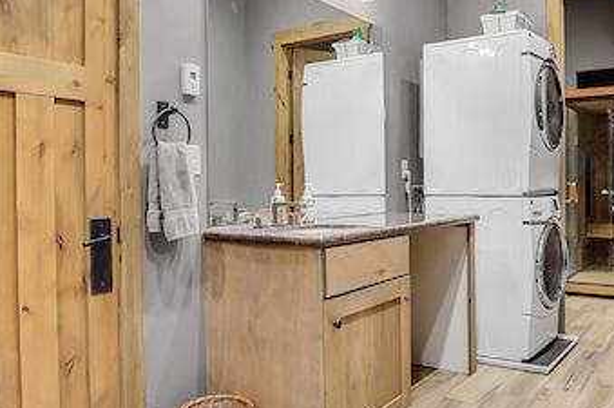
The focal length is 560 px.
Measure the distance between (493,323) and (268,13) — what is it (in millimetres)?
2081

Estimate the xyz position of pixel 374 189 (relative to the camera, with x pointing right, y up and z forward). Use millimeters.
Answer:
(399, 86, 3221)

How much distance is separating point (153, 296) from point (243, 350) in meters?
0.38

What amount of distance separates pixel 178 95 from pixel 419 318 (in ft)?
6.06

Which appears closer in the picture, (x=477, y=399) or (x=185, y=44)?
(x=185, y=44)

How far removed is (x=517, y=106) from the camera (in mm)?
2992

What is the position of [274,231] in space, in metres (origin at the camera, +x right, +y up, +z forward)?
(-0.12, -0.10, 2.18)

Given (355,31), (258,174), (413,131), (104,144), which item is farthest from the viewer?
(413,131)

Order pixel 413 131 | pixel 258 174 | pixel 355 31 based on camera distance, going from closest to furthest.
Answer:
pixel 258 174
pixel 355 31
pixel 413 131

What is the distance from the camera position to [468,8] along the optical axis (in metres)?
4.02

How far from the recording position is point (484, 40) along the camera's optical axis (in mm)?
3095

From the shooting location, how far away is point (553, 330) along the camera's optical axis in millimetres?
3379

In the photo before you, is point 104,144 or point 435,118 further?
point 435,118

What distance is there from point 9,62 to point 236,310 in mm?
1079

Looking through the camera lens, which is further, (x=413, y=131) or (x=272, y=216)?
(x=413, y=131)

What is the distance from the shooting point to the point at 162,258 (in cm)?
207

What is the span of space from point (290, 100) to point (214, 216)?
711 millimetres

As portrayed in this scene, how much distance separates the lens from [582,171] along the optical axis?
549 centimetres

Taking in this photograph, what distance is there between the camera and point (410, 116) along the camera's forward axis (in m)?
3.67

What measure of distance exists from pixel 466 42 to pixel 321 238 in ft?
6.26

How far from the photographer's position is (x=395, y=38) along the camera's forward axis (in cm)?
350

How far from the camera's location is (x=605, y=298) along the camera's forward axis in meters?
4.80

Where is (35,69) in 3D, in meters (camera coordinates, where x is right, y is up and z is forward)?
(-0.81, 0.40, 1.76)
